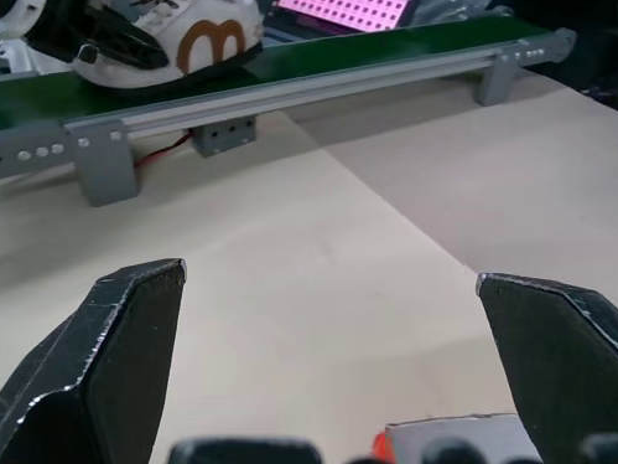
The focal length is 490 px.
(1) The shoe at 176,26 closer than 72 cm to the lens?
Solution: Yes
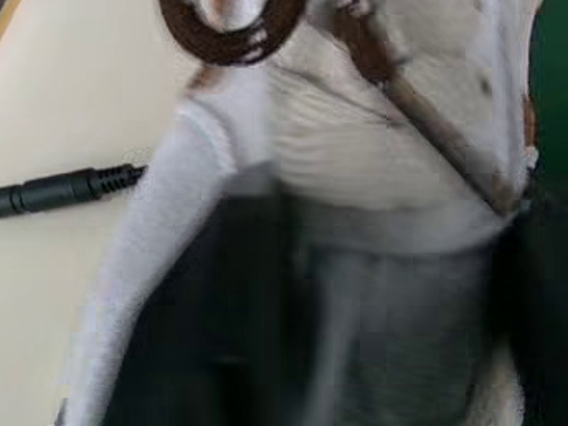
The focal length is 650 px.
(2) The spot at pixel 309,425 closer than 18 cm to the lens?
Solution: Yes
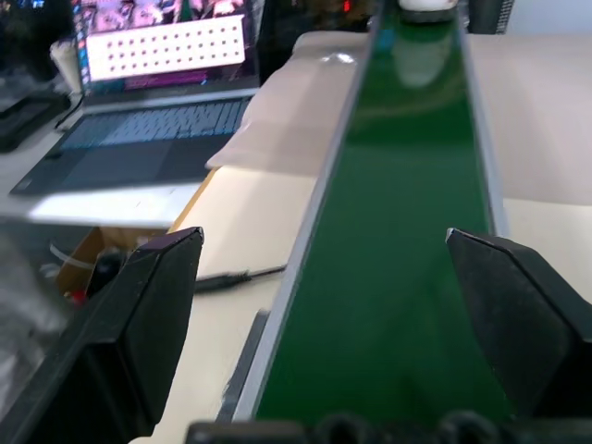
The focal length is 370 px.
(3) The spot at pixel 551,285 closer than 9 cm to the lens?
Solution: Yes
